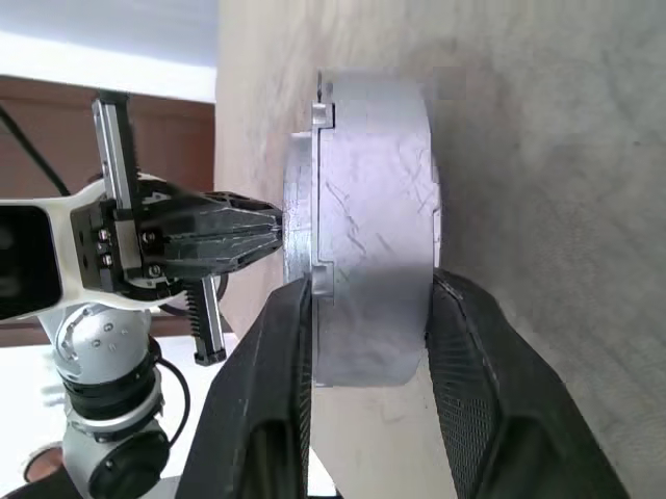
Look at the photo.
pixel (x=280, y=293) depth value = 85 millimetres
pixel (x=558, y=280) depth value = 102 millimetres
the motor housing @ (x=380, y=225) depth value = 85 millimetres
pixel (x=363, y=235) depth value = 85 millimetres
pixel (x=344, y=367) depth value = 94 millimetres
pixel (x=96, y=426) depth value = 278 millimetres
